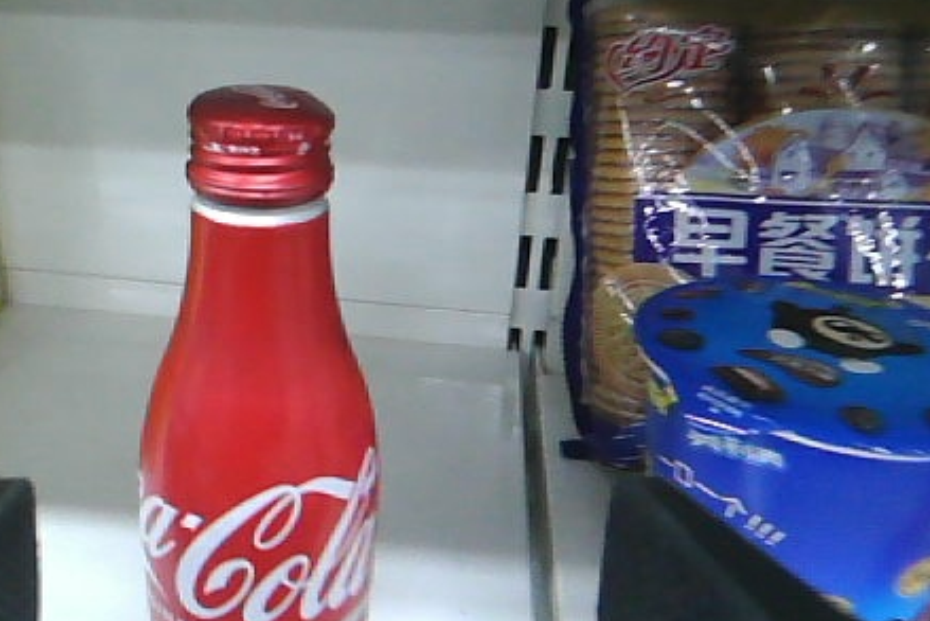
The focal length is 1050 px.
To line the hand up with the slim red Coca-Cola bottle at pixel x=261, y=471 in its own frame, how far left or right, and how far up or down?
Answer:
1.1 cm to the left / 3.4 cm down
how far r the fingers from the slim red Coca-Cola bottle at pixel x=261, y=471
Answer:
~8.2 cm
